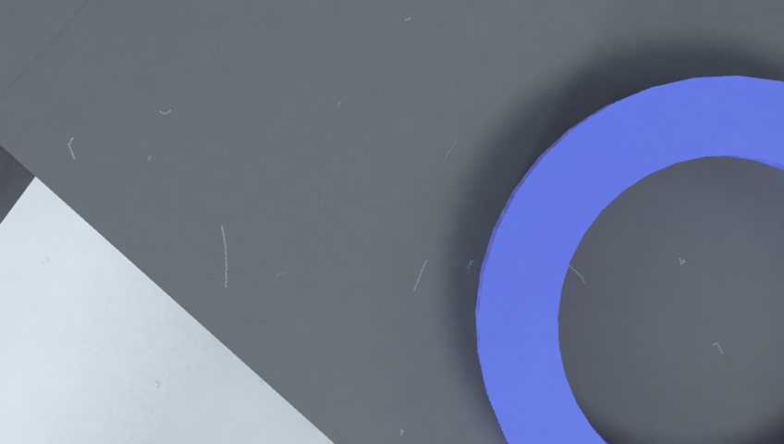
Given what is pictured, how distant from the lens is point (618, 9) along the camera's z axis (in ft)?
2.296

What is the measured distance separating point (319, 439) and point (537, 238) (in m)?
0.320

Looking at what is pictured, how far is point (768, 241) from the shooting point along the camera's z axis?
0.701 m

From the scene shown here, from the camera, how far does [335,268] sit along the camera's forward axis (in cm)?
70.1

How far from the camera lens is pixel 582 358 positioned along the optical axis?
27.60 inches

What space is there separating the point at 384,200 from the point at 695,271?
74 mm

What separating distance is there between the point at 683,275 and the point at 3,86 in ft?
0.536

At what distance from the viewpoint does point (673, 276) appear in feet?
2.299

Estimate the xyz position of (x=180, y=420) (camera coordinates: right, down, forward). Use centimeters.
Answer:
(-6.9, 6.4, 98.4)

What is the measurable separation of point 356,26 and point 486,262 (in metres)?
0.065

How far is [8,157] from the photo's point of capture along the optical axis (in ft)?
2.884

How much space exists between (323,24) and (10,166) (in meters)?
0.223

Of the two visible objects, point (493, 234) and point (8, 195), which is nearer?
point (493, 234)

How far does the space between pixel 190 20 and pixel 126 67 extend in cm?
1.9

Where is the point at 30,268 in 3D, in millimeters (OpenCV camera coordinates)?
(-117, 15, 983)

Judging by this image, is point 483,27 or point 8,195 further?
point 8,195

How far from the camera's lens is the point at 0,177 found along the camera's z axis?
35.15 inches

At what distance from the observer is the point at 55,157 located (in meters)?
0.700

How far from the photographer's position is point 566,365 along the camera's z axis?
701 mm

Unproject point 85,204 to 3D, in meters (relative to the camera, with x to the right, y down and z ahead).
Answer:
(-0.071, -0.004, 0.701)
